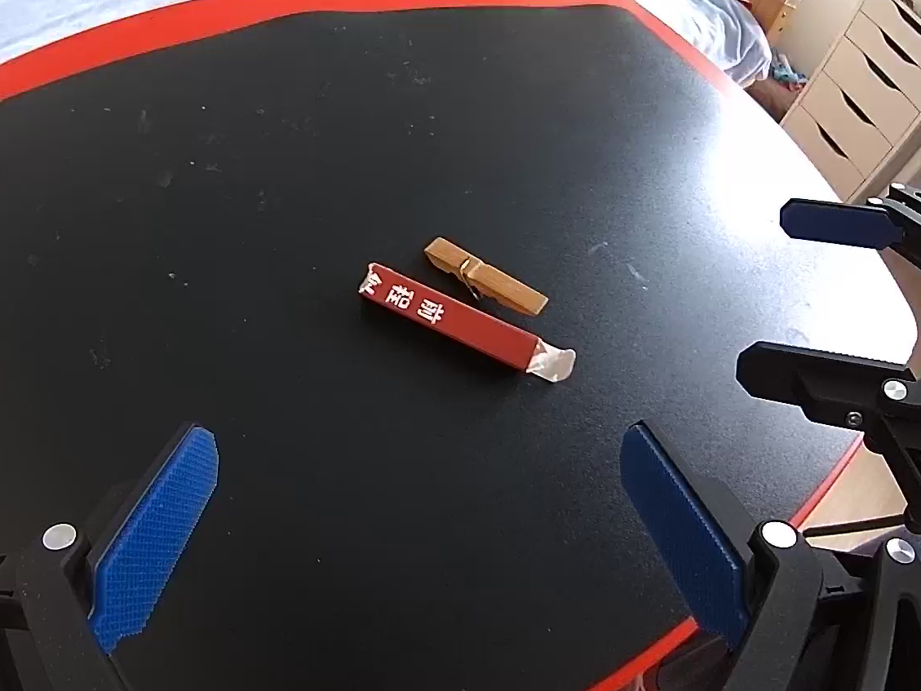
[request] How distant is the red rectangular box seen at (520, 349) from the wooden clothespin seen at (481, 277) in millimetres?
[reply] 38 mm
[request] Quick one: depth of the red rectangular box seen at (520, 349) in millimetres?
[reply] 200 mm
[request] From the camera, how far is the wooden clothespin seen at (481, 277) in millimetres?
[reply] 221 mm
